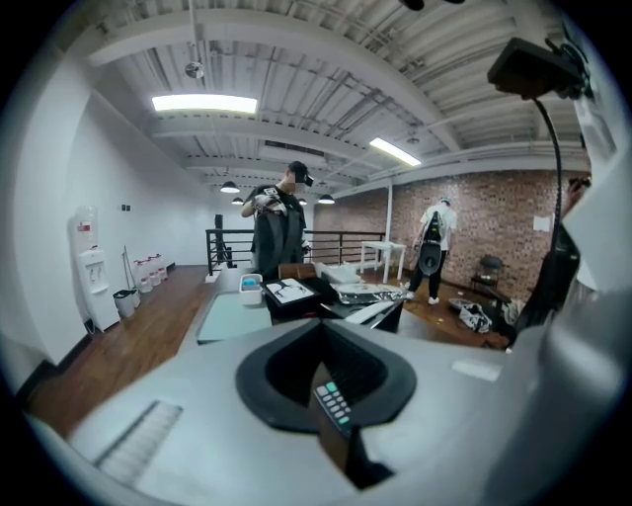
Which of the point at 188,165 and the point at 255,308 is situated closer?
the point at 255,308

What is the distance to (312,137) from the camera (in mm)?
2425

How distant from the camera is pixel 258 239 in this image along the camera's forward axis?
0.812 m

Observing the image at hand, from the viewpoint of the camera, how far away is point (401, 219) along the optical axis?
11.530 feet

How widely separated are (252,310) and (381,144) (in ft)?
8.285

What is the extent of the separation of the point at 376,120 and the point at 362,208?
282.7cm

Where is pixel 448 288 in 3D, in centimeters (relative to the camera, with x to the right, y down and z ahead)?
(270.6, 77.5, 238.1)

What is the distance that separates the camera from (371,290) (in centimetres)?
55.0

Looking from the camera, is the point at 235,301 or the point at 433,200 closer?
the point at 235,301

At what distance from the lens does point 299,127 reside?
2.292 metres

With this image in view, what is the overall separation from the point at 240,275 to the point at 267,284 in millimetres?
470

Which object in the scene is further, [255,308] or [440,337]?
[255,308]

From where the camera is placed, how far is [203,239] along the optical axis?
4394 millimetres

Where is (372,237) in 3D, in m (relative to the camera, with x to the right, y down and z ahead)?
(1.667, -0.362, 4.172)

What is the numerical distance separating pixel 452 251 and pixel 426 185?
1602 mm

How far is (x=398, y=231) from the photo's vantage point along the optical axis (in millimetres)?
3625

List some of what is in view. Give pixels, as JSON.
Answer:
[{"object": "calculator", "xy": [331, 404]}]

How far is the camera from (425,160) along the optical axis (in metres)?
2.203
